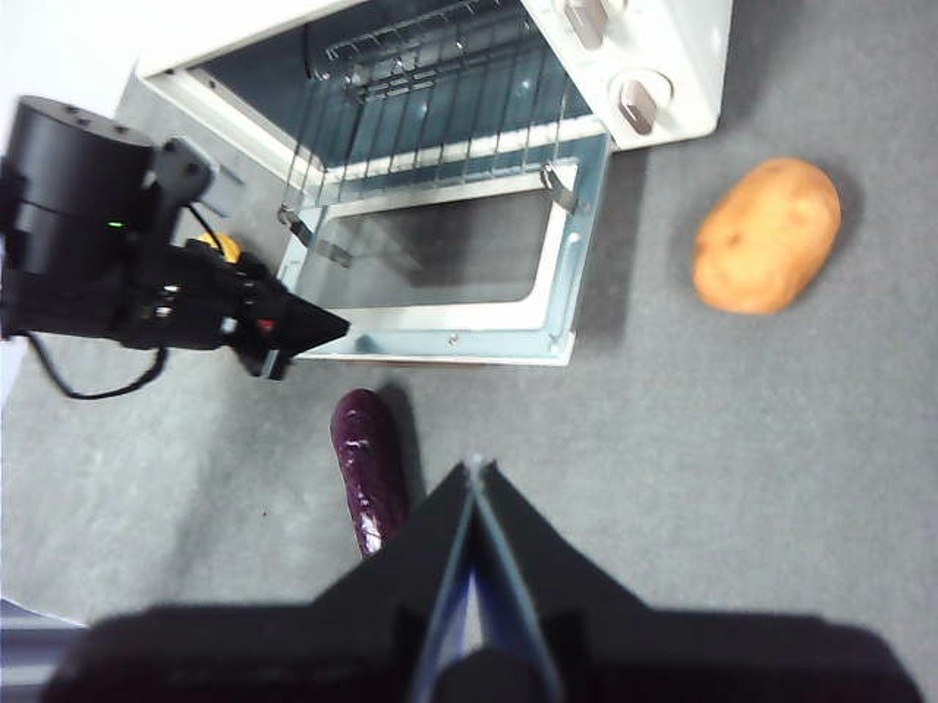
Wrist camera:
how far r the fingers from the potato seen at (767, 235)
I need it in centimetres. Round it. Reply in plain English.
The gap from the gripper tips to the potato seen at (767, 235) is around 27 cm.
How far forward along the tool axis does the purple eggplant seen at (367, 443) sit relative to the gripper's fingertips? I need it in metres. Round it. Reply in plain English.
Along the gripper's pointing direction, the purple eggplant seen at (367, 443) lies ahead of the fingertips by 0.29 m.
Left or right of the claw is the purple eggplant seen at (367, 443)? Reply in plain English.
The purple eggplant seen at (367, 443) lies to the gripper's left.
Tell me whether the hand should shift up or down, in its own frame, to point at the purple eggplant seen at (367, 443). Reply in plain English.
To aim directly at the purple eggplant seen at (367, 443), the end effector must shift, in its own frame, down.
